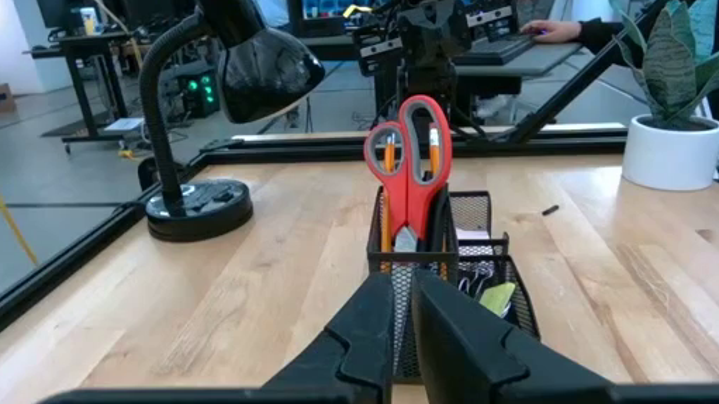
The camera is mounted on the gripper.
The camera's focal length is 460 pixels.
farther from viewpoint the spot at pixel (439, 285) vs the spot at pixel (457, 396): the spot at pixel (439, 285)
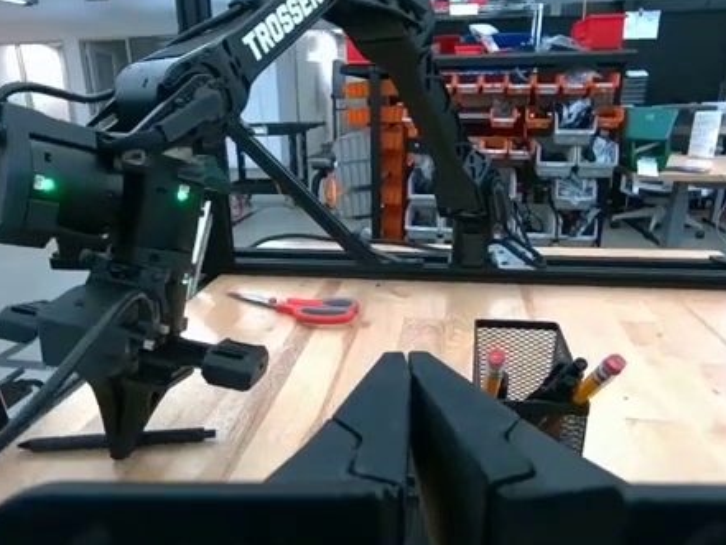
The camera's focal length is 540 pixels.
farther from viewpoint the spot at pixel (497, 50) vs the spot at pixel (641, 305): the spot at pixel (497, 50)
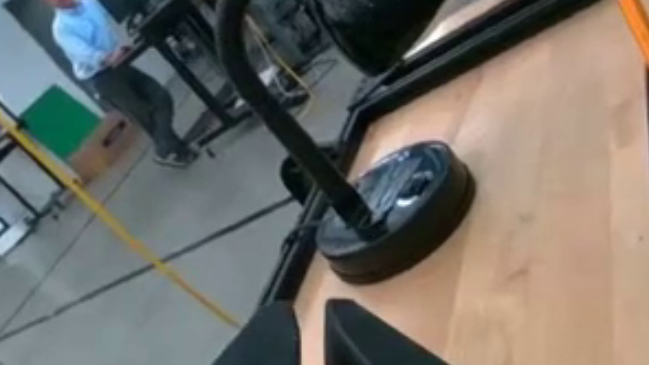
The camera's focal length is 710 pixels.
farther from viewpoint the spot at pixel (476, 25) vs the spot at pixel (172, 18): the spot at pixel (172, 18)
